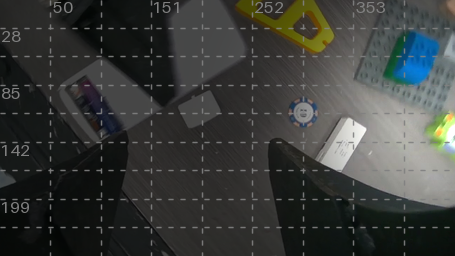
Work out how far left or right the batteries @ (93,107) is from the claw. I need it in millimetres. The lateral shift required before the jaws line up with the batteries @ (93,107) is 77 mm to the left.
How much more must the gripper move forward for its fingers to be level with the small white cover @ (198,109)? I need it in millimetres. The approach-axis offset between the TCP and the small white cover @ (198,109) is 174 mm.
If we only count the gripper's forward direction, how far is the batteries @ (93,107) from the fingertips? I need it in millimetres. In the gripper's forward direction, the gap from the tips to the batteries @ (93,107) measures 59 mm.
